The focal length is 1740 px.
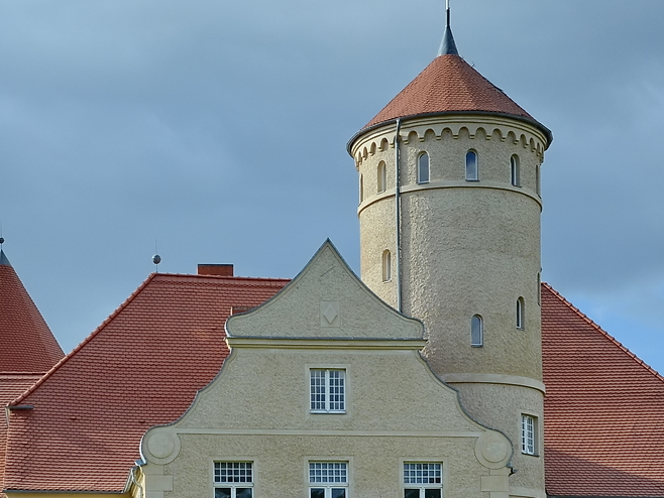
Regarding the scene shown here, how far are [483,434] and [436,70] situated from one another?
10.5m

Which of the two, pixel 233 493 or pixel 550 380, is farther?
pixel 550 380

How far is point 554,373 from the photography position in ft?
158

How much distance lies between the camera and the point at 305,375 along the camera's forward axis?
40.5 meters

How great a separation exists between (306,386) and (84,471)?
6238mm

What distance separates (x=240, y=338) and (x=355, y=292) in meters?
2.92

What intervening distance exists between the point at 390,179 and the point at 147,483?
34.6 feet

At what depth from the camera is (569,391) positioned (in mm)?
47639

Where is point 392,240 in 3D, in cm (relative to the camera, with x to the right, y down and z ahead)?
(153, -22, 4440)

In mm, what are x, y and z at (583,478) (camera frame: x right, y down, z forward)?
(6531, 5954, 45087)

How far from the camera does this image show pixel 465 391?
1693 inches

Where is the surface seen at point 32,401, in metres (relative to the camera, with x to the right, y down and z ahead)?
(-7.52, 3.84, 43.44)

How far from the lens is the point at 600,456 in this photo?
45.9 m

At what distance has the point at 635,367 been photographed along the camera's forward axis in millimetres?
48490

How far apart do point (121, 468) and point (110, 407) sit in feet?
6.32

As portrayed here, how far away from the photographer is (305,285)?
134ft

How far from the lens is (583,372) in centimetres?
4817

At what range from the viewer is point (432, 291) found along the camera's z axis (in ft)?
143

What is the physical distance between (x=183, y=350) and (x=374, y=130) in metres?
7.65
